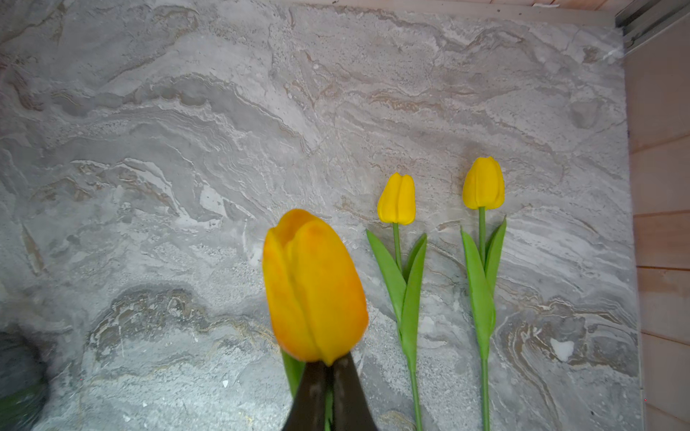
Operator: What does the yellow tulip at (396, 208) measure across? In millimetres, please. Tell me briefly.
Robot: Just about 30 millimetres.
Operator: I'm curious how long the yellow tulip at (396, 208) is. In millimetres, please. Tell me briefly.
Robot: About 42 millimetres.
